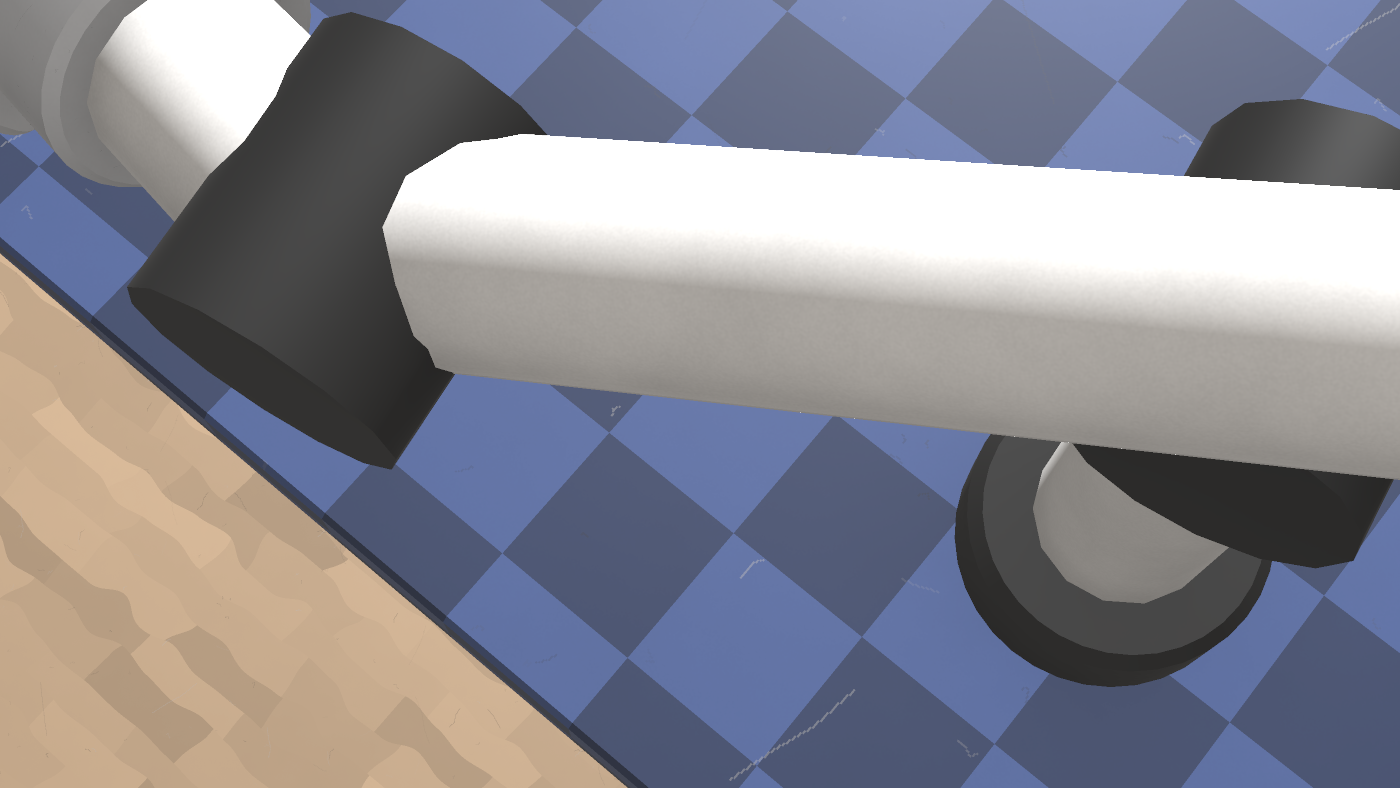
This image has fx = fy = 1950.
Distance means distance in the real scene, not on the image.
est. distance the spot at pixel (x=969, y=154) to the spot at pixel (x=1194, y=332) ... 304 millimeters
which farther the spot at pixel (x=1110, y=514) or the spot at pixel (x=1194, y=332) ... The spot at pixel (x=1110, y=514)
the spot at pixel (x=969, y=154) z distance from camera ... 646 millimeters
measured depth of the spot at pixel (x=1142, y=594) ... 553 millimeters
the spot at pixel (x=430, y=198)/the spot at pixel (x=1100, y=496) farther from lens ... The spot at pixel (x=1100, y=496)
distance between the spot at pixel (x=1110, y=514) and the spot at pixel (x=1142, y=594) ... 61 millimeters
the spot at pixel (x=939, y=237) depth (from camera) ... 367 millimeters
